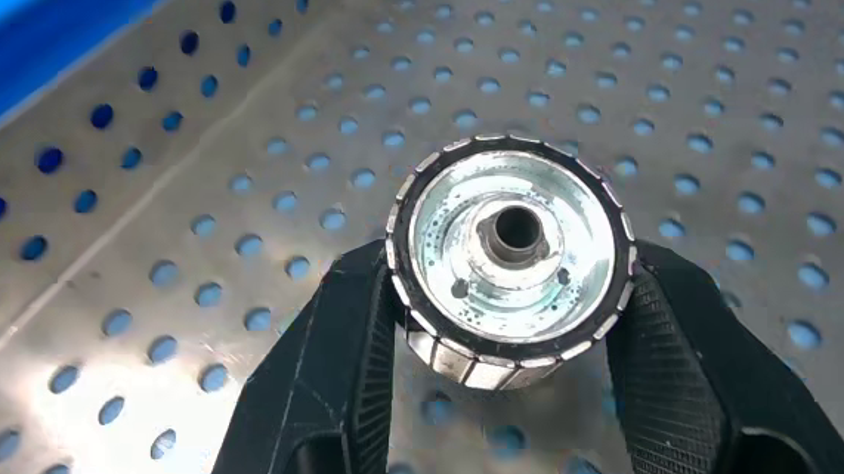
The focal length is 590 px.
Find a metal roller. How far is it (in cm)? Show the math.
Pixel: (512, 239)
Edges: (396, 287), (630, 229)
Size in pixels = sqrt((630 - 396)**2 + (287 - 229)**2) = 241 px
Actual size ~ 3.6 cm
Distance from the camera = focal length * actual size / size in pixels = 590 * 3.6 / 241 = 8.8 cm
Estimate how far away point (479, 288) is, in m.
0.086
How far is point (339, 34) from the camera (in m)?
0.205
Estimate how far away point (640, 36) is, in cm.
19.2
